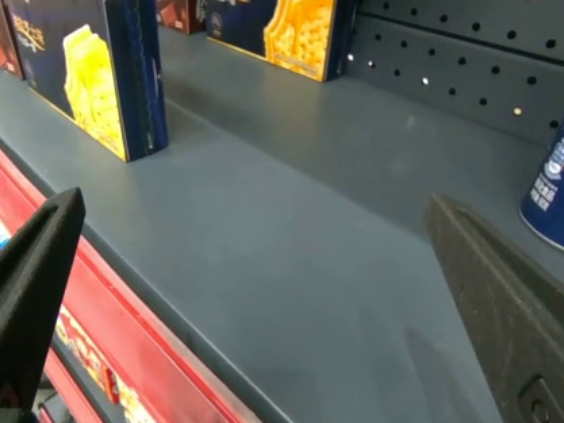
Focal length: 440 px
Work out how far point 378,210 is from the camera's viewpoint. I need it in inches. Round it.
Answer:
12 in
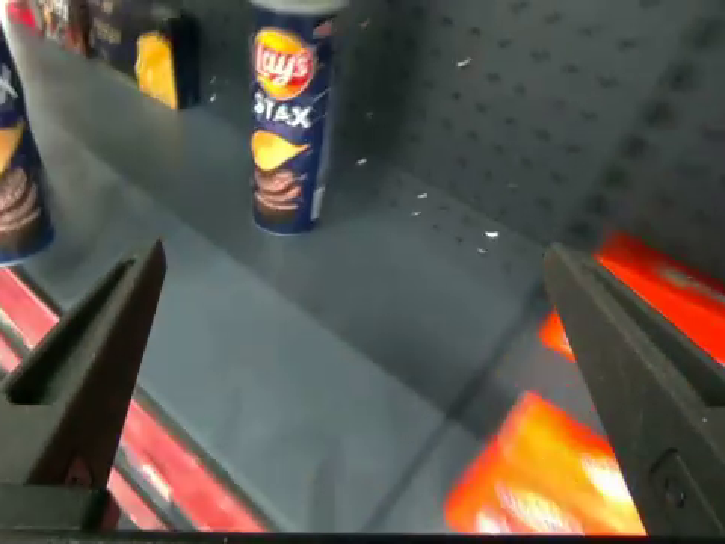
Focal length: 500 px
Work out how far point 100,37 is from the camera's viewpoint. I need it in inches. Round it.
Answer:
23 in
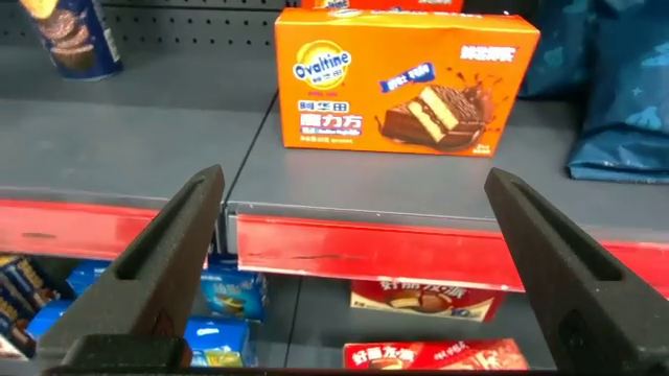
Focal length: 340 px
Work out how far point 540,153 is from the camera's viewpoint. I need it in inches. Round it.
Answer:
12 in
